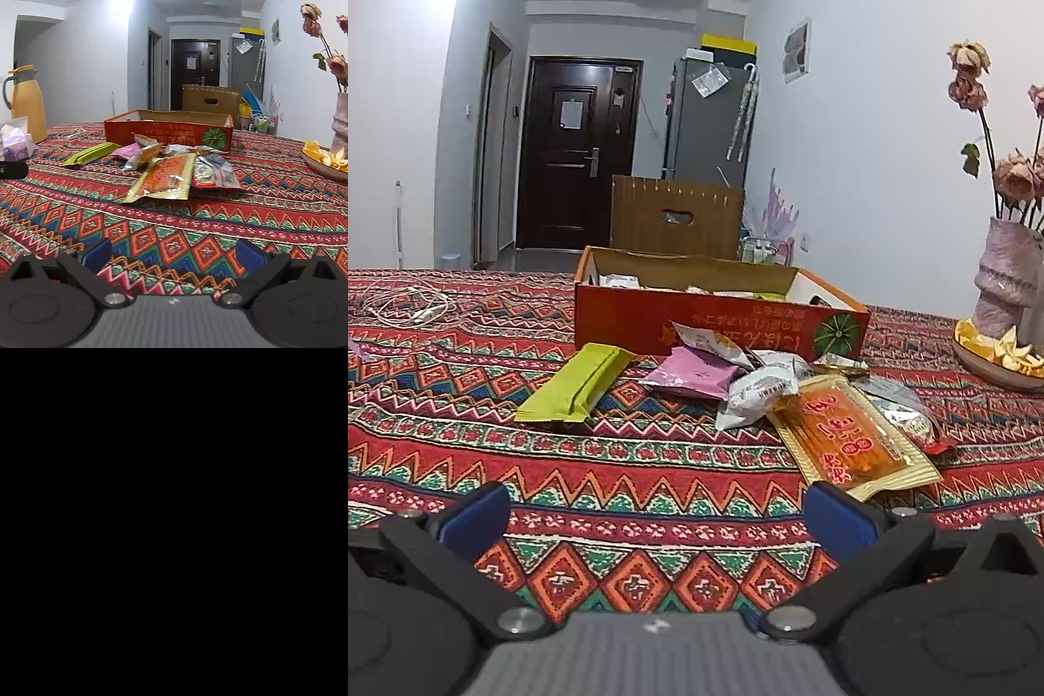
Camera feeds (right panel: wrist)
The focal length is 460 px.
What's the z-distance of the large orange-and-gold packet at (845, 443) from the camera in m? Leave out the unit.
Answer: 0.33
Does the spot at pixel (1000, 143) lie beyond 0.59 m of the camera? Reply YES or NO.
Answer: YES
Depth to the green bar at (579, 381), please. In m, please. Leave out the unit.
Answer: 0.36
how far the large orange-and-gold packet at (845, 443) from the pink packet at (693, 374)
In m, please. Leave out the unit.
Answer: 0.14
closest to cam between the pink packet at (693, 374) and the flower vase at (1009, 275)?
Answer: pink packet
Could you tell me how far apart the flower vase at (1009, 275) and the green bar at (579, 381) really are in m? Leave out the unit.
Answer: 0.77
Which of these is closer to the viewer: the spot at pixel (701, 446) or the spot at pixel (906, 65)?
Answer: spot at pixel (701, 446)
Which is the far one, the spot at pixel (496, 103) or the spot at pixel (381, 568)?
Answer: spot at pixel (496, 103)
